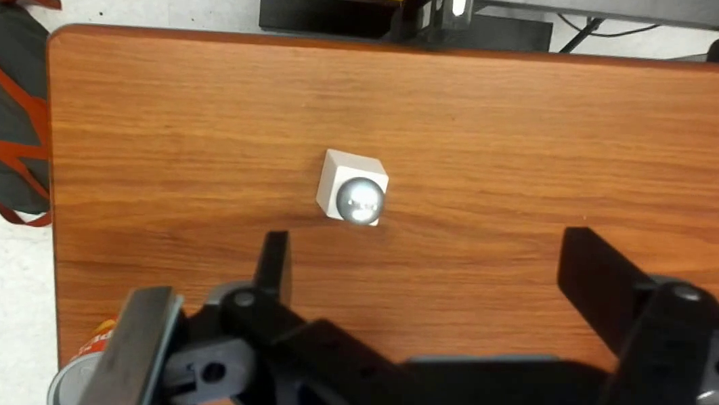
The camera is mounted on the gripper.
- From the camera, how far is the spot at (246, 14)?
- 99.4 cm
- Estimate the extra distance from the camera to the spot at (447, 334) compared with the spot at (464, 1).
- 9.2 cm
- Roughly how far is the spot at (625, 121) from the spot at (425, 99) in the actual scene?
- 14.5 cm
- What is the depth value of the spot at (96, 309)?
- 33.5 cm
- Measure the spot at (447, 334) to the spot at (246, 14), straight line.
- 83.8 cm
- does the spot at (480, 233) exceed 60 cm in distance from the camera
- no
